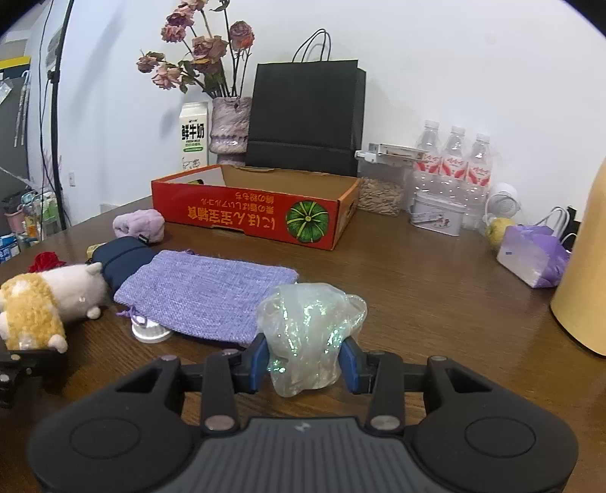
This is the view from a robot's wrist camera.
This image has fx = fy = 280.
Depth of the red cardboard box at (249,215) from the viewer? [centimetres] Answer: Roughly 38.7 centimetres.
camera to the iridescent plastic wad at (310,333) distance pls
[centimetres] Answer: Roughly 12.6 centimetres.
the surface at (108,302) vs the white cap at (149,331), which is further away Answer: The surface at (108,302).
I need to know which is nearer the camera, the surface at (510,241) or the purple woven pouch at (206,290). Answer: The purple woven pouch at (206,290).
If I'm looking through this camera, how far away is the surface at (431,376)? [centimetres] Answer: Roughly 7.8 centimetres.
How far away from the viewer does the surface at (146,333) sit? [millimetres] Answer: Roughly 195 millimetres.
